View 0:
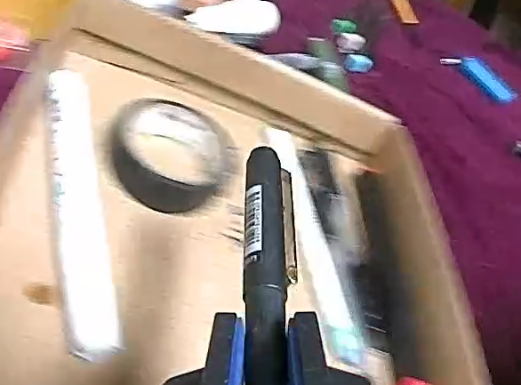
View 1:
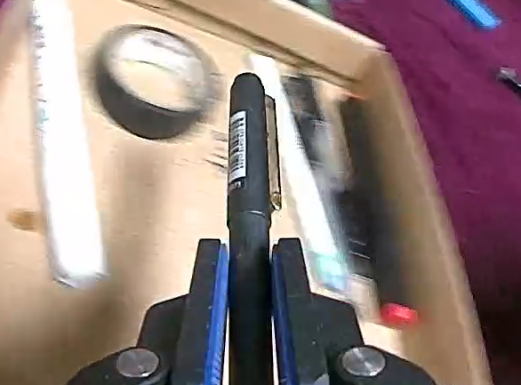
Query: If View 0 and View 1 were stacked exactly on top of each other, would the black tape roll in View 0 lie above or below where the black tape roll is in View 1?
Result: below
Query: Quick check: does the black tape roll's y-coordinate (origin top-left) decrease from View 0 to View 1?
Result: yes
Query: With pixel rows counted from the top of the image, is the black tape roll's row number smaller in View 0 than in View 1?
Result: no
